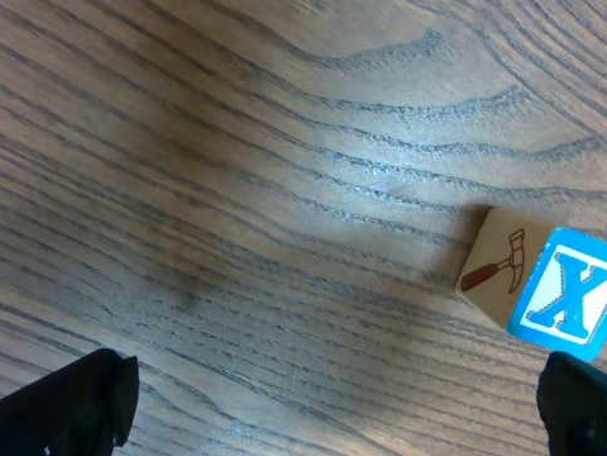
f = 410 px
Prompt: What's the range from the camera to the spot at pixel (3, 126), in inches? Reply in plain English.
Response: The z-distance from the camera to the spot at pixel (3, 126) is 4.5 inches.

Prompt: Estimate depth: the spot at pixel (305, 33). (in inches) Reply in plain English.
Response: From the lens, the spot at pixel (305, 33) is about 4.5 inches away.

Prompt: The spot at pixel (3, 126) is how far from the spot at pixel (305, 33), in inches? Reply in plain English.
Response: The distance of the spot at pixel (305, 33) from the spot at pixel (3, 126) is about 3.4 inches.

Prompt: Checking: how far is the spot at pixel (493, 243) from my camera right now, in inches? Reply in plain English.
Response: The range from the camera to the spot at pixel (493, 243) is 4.7 inches.

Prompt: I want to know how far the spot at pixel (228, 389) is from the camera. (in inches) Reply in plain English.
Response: The camera sees the spot at pixel (228, 389) at a depth of 5.3 inches.

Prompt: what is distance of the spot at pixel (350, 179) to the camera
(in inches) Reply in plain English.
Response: The range from the camera to the spot at pixel (350, 179) is 4.9 inches.

